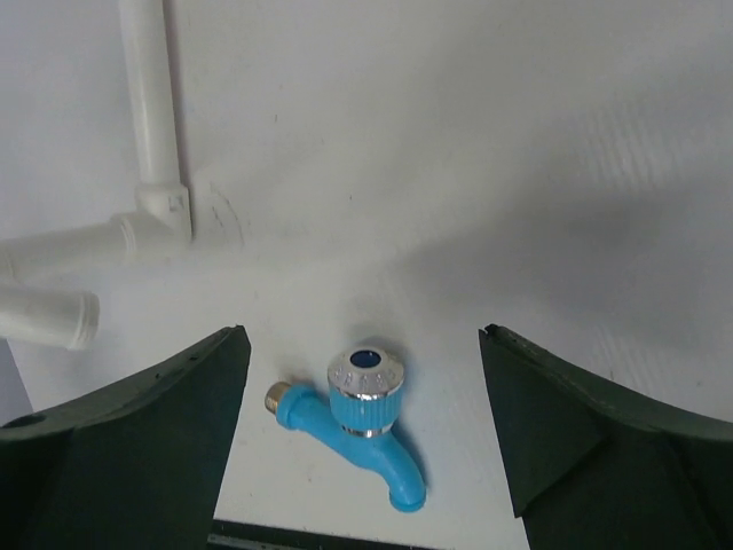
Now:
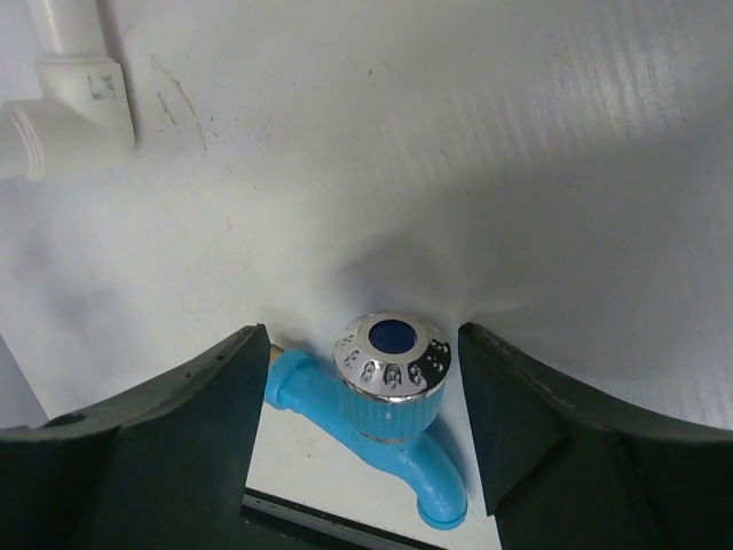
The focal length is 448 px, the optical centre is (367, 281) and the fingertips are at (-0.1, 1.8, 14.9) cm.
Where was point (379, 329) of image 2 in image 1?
[357, 355]
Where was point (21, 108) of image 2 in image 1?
[125, 217]
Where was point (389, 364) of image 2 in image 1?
[363, 374]
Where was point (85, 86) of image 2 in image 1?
[165, 203]
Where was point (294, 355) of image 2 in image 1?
[300, 388]
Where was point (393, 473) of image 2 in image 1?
[370, 469]
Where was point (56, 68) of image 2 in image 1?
[148, 192]
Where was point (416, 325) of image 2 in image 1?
[381, 353]
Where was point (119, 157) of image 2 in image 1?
[179, 249]
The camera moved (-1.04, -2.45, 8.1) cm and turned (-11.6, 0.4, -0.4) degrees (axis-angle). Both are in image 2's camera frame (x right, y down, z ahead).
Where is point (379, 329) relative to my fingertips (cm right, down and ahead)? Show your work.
Same point in image 1: (357, 355)
Lens distortion: small
Without the rotation = (357, 355) rotated by (11.6, -0.4, 0.4) degrees = (354, 264)
Shift in y = 264 - 329 = -65 px
Pixels from centre = 264 - 281 = -17 px
Depth = (focal length * move down - pixels from centre * move ahead) / shift = (448 * (-2.45) - (-17) * 8.1) / (-65) = (-1097.6 - (-137.7)) / (-65) = -959.9 / (-65) = 14.8 cm
Right of the camera = (x - centre x) * depth / focal length = (379 - 367) * 14.8 / 448 = 0.4 cm
Down from the camera = (y - centre y) * depth / focal length = (329 - 281) * 14.8 / 448 = 1.6 cm
Offset = (right, down, depth) - fingertips = (0.4, 1.6, 14.8) - (-0.1, 1.8, 14.9) = (0.5, -0.2, -0.1) cm
Between the fingers? yes
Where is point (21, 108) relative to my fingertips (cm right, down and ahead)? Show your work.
Same point in image 1: (125, 217)
Lens distortion: small
Without the rotation = (125, 217) rotated by (11.6, -0.4, 0.4) degrees = (109, 118)
Shift in x = 109 - 21 = 88 px
Pixels from centre = 109 - 367 = -258 px
Depth = (focal length * move right - pixels from centre * move ahead) / shift = (448 * (-1.04) - (-258) * 8.1) / 88 = (-465.92 - (-2089.8)) / 88 = 1623.88 / 88 = 18.5 cm
Right of the camera: about -14.5 cm
Down from the camera: about -7.2 cm
Offset = (right, down, depth) - fingertips = (-14.5, -7.2, 18.5) - (-0.1, 1.8, 14.9) = (-14.4, -9.0, 3.6) cm
Between the fingers? no
